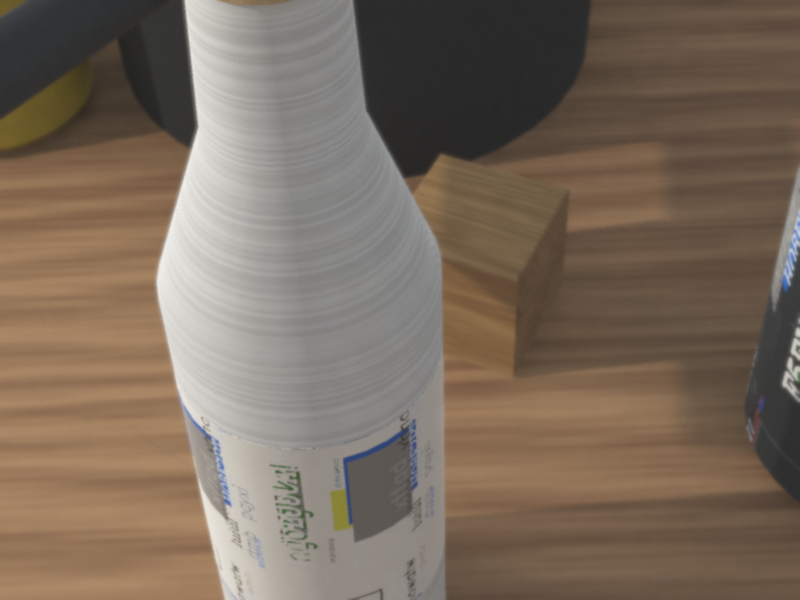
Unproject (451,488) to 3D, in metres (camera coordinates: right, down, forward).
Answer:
(0.016, 0.057, 0.424)

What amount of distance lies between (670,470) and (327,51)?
0.747 ft

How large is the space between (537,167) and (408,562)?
22.5 cm

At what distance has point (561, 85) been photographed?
54.4 cm

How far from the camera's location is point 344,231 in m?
0.264

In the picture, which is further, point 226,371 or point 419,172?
point 419,172

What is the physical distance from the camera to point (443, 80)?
1.619 ft

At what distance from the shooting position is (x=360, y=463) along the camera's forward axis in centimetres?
29.8

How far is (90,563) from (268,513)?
0.394 ft

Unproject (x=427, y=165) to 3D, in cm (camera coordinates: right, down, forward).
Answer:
(1.0, -5.0, 52.0)

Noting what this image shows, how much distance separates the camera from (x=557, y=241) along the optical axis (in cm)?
45.4

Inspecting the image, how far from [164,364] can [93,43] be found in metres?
0.118

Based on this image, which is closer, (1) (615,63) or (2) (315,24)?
(2) (315,24)

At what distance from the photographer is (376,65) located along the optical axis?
1.578ft

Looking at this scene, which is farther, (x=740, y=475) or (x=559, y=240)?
(x=559, y=240)

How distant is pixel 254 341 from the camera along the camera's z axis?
10.69 inches

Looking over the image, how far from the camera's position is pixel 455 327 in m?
0.448
